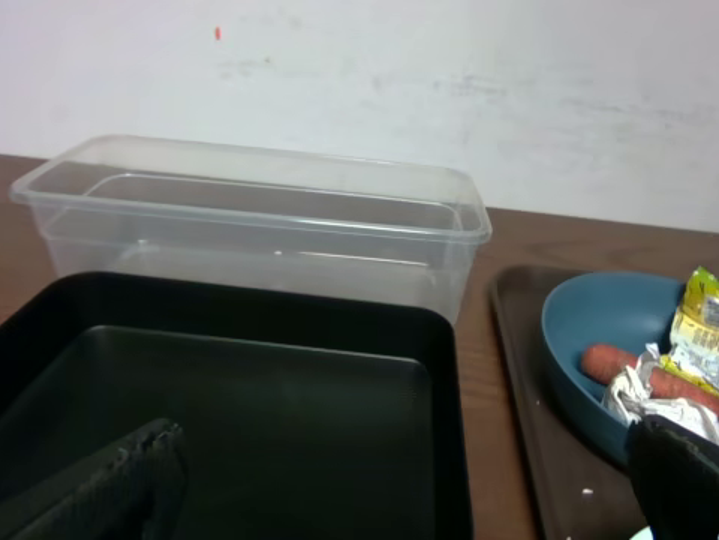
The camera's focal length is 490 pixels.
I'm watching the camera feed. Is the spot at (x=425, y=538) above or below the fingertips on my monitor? below
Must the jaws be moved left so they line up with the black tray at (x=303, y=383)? yep
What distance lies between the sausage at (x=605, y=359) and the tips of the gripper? 28.3cm
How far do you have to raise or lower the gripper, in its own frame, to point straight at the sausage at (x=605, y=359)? down 13.3cm
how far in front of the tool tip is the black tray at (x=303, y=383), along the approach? 18.6cm
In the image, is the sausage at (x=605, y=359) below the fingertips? nope
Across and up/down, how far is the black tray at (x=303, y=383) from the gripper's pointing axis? left 6.7cm and down 13.6cm
